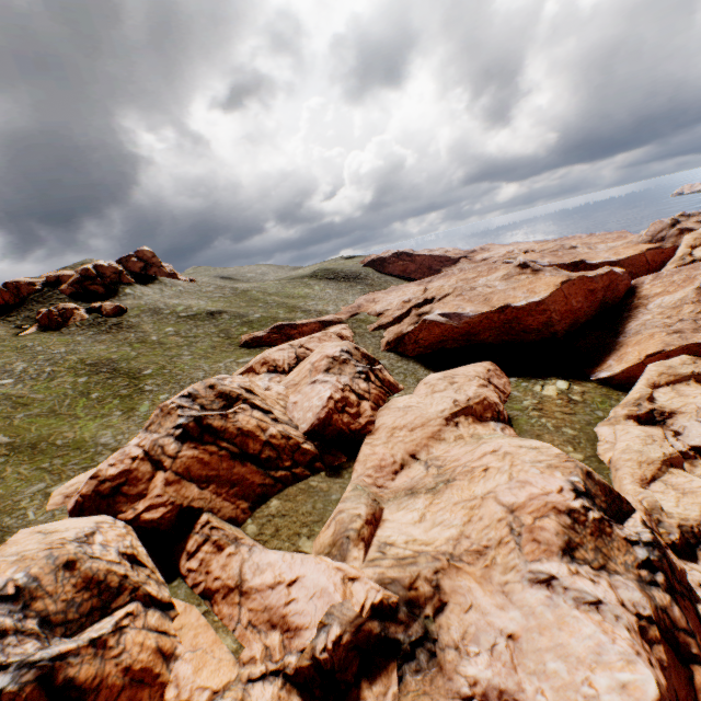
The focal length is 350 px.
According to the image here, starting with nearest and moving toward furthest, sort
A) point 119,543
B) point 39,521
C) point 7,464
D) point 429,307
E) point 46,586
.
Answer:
point 46,586
point 119,543
point 39,521
point 7,464
point 429,307

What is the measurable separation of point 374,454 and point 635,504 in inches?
709

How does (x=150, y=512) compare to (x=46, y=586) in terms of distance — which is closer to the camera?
(x=46, y=586)

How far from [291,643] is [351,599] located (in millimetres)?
3420

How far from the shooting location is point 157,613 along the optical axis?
18250 mm

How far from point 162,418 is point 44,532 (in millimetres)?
10344

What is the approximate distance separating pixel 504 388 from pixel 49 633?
1601 inches

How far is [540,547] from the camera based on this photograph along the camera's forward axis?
17.8 m

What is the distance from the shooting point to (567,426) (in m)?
34.5

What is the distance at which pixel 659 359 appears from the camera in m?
38.0

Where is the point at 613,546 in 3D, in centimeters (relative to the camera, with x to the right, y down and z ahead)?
(1296, 962, 1725)

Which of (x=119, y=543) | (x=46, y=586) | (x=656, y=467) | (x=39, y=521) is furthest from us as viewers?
(x=656, y=467)

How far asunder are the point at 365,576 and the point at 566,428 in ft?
84.1

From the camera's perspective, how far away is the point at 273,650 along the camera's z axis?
56.9 feet

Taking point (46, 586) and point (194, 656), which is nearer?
point (46, 586)

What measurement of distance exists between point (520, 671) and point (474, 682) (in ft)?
6.63

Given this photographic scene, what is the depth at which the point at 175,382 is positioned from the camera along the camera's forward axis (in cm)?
4253

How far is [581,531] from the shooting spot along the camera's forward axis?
17.7 meters

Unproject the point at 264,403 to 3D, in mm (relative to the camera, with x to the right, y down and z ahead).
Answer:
(-8195, 5063, 33406)

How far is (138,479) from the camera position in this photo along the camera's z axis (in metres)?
24.3

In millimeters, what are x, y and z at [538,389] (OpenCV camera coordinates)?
(22007, 4555, 41062)

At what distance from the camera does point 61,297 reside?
61812 mm

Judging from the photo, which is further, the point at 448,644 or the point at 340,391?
the point at 340,391
